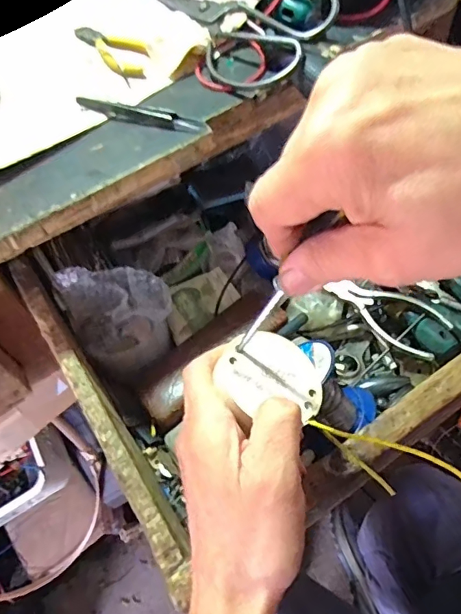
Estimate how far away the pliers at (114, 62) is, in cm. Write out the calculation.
Edge pixels: (83, 27), (144, 79)
True size across the view ≈ 6.9 cm
Apparent size = √((144 − 83)² + (79 − 27)²) = 80 px
Focal length ≈ 480 px
Depth = focal length × true size ÷ apparent size = 480 × 6.9 ÷ 80 = 41.4 cm
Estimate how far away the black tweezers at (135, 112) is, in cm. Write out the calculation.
Edge pixels: (79, 105), (209, 127)
True size across the view ≈ 9.8 cm
Apparent size = √((209 − 79)² + (127 − 105)²) = 132 px
Depth = focal length × true size ÷ apparent size = 480 × 9.8 ÷ 132 = 35.6 cm
